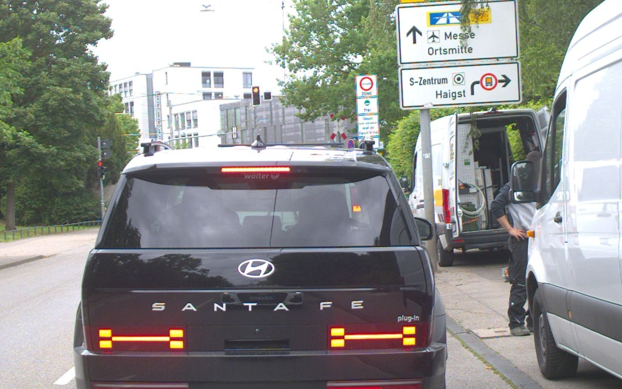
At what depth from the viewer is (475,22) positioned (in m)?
24.0

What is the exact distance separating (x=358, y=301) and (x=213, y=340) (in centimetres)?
69

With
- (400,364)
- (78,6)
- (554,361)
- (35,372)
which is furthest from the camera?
(78,6)

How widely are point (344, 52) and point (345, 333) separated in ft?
190

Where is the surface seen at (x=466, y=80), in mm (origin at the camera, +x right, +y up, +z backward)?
(2552, 1861, -23995)

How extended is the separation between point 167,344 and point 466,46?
17828 mm

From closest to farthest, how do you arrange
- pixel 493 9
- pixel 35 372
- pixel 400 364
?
pixel 400 364 < pixel 35 372 < pixel 493 9

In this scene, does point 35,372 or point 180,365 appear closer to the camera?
point 180,365

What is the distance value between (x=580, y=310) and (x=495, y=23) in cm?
1493

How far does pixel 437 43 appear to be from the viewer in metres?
24.1

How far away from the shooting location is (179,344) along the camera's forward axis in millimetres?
6659

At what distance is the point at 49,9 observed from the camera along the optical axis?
60.2m

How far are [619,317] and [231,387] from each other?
2688 millimetres

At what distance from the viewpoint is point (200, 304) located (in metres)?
6.64

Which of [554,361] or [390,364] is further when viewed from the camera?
[554,361]

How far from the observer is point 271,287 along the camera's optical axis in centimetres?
676

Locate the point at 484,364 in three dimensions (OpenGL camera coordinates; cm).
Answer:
(149, -145, -1253)

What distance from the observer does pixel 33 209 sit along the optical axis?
242ft

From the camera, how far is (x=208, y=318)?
6.67 meters

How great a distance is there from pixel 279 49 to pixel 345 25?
10.2 feet

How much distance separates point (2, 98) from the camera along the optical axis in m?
36.4

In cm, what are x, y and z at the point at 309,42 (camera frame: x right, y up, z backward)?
(-7, 656, -6348)
